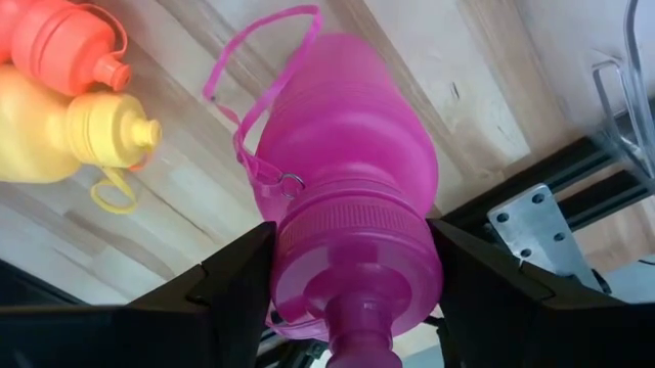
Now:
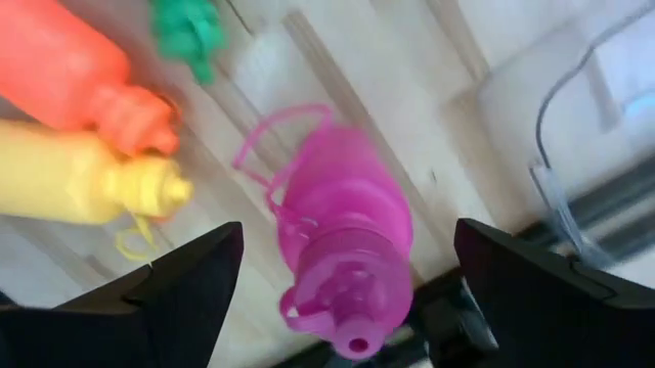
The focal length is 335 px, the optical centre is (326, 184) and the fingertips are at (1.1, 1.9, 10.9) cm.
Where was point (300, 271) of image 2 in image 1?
[281, 257]
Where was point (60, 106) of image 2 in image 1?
out of view
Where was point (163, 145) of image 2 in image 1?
[107, 77]
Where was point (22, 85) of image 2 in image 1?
out of view
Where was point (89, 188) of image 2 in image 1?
[25, 141]
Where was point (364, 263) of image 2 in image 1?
[373, 250]
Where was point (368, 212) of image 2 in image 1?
[377, 160]
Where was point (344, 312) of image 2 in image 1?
[345, 329]
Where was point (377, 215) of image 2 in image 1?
[389, 163]
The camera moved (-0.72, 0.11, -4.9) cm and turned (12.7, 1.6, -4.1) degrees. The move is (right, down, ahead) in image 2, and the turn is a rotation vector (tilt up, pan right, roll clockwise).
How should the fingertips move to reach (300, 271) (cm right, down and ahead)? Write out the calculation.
Match in image 1: (281, 257)
Lens distortion: small
Without the rotation = (281, 257) rotated by (-12.7, -1.6, 4.1) degrees = (259, 336)
Disparity in y = 336 - 271 = 65 px
Pixels from centre = 336 - 184 = 152 px
Depth = (focal length × move down - pixels from centre × move ahead) / disparity = (335 × 0.11 - 152 × (-4.9)) / 65 = (36.85 - (-744.8)) / 65 = 781.65 / 65 = 12.0 cm
Right of the camera = (x - centre x) × depth / focal length = (300 - 326) × 12.0 / 335 = -0.9 cm
Down from the camera = (y - centre y) × depth / focal length = (271 - 184) × 12.0 / 335 = 3.1 cm
Offset = (right, down, depth) - fingertips = (-0.9, 3.1, 12.0) - (1.1, 1.9, 10.9) = (-2.0, 1.2, 1.1) cm
Between the fingers? maybe
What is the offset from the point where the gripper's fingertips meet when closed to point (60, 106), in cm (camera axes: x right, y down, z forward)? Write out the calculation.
Match in image 1: out of view, so can't triangulate
Depth by eye ≈ 21.3 cm
Right of the camera ≈ -17.1 cm
Down from the camera ≈ -5.0 cm
Offset = (right, down, depth) - fingertips = (-17.1, -5.0, 21.3) - (1.1, 1.9, 10.9) = (-18.2, -6.9, 10.4) cm
Between the fingers? no
